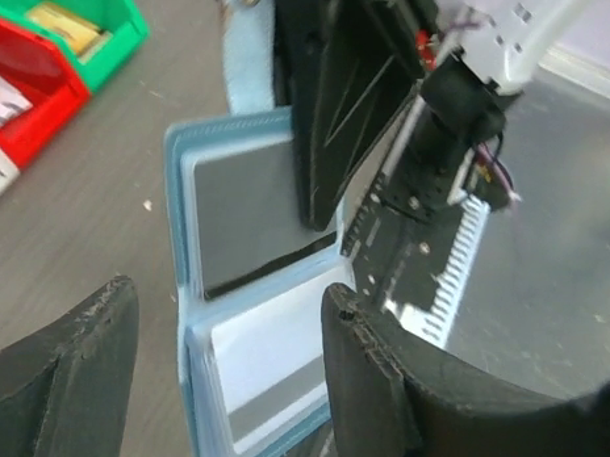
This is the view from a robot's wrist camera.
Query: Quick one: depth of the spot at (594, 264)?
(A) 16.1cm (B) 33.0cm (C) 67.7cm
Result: C
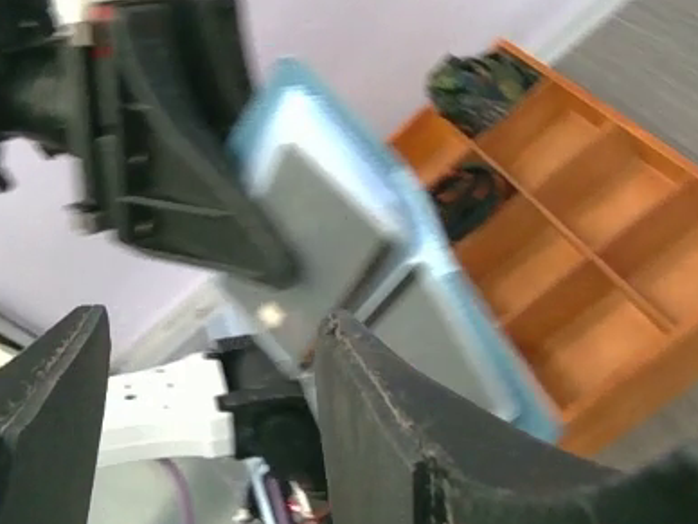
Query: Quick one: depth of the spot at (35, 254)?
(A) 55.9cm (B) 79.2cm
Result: B
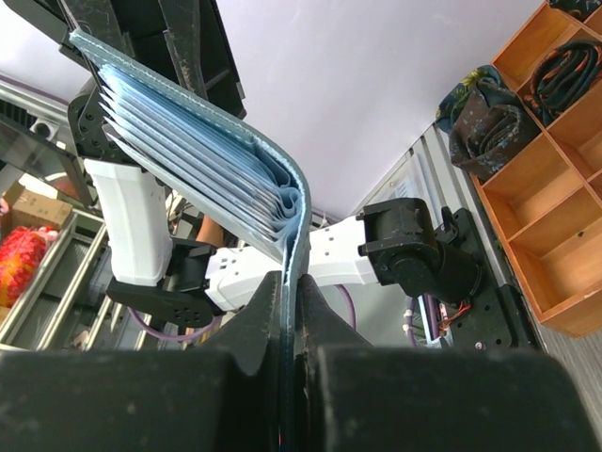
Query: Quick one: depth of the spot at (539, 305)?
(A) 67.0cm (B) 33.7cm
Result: B
